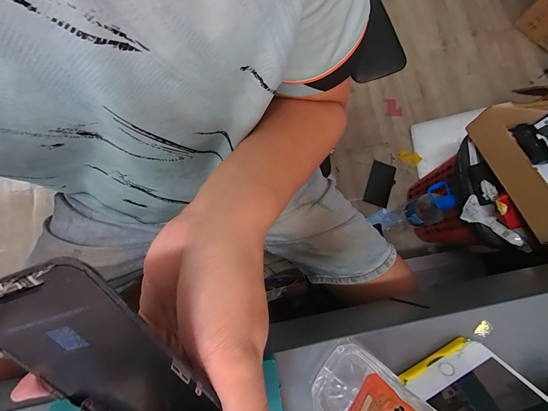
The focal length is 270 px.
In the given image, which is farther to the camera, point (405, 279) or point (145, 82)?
point (405, 279)

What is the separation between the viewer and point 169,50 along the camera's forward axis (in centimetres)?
17.8

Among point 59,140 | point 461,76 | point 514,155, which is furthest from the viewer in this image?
point 461,76

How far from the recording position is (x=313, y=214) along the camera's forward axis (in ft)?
1.531

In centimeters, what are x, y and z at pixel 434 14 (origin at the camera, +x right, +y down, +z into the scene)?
(71.1, -84.9, 121.6)

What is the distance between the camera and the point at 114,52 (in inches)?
6.76

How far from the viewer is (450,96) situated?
3.836 feet

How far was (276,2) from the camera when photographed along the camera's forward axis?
0.174 meters

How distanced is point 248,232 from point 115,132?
0.161 metres

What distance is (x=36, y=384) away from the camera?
0.412 feet

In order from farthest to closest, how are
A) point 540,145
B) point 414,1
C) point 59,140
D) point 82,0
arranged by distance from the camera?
point 414,1 → point 540,145 → point 59,140 → point 82,0

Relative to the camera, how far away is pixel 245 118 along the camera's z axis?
254mm

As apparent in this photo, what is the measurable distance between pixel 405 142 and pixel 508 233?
1.853ft

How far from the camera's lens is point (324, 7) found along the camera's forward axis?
0.208 m

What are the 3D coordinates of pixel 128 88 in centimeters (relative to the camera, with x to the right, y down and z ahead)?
(-10.3, -8.3, 19.4)

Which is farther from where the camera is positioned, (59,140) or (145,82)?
(59,140)

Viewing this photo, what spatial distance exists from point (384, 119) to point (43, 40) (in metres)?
1.122

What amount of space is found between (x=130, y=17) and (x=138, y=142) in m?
0.107

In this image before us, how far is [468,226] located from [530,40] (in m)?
1.093

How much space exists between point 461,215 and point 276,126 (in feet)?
2.026

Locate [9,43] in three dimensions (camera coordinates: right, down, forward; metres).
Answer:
(-0.153, -0.094, 0.158)

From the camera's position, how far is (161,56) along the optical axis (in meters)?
0.181

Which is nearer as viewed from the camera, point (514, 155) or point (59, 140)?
point (59, 140)
